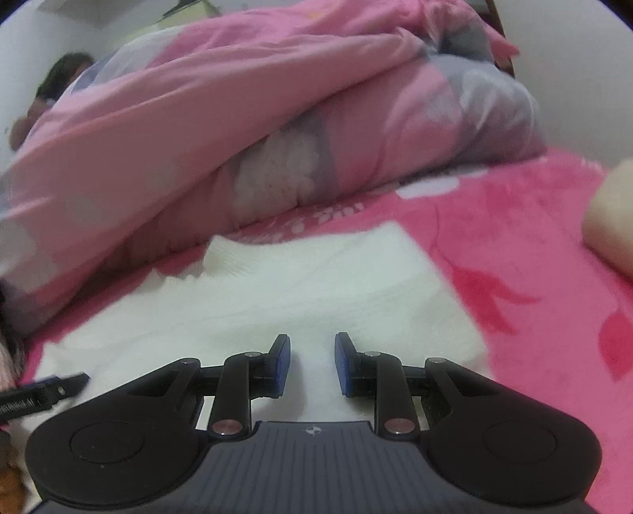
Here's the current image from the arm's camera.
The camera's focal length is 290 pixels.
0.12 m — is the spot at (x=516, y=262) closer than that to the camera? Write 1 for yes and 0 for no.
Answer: 0
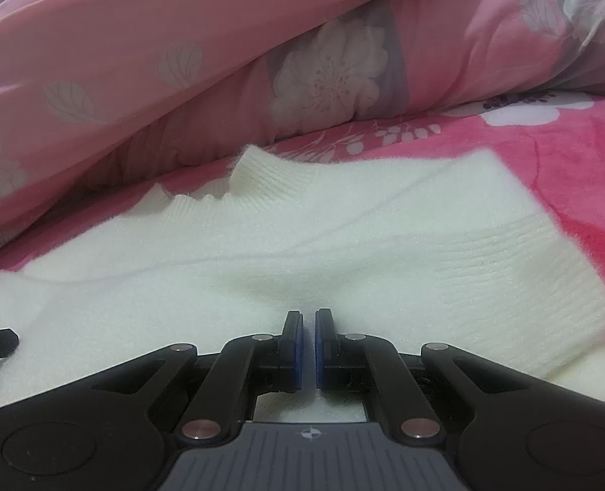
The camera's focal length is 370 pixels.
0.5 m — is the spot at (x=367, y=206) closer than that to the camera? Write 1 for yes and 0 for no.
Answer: 1
